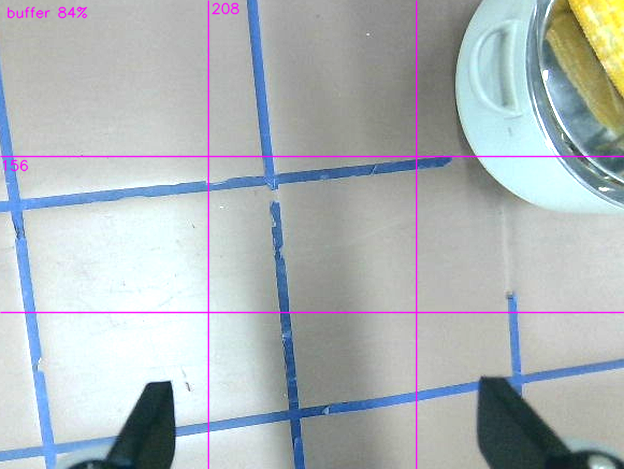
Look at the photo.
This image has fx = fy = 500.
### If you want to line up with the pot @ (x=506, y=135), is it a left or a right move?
right

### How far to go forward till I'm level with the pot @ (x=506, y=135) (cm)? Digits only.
26.3

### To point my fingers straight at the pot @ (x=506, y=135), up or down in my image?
up

